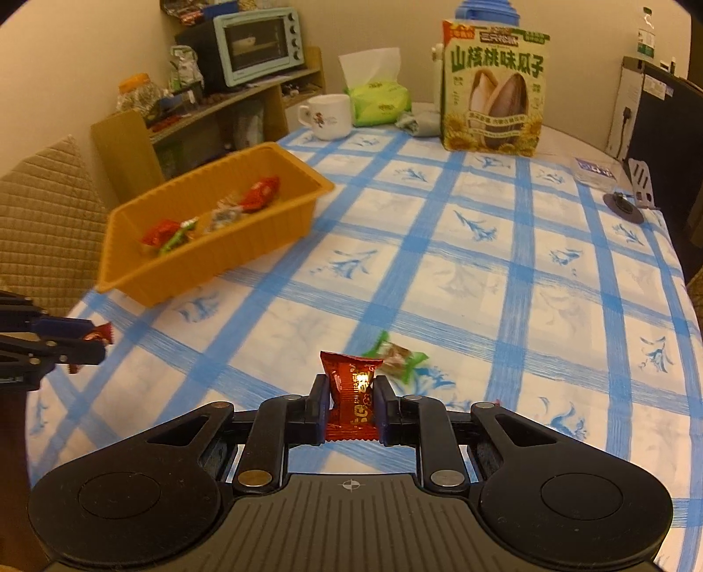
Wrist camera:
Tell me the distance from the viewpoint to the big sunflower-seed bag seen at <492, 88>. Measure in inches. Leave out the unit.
17
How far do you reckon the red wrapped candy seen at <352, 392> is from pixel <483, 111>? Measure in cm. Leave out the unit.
54
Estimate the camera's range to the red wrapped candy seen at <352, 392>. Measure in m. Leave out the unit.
0.13
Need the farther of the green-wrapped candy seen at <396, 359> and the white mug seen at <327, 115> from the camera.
white mug
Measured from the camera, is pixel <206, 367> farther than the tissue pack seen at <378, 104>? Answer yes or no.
No.
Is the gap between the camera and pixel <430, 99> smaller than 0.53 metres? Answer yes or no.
No.
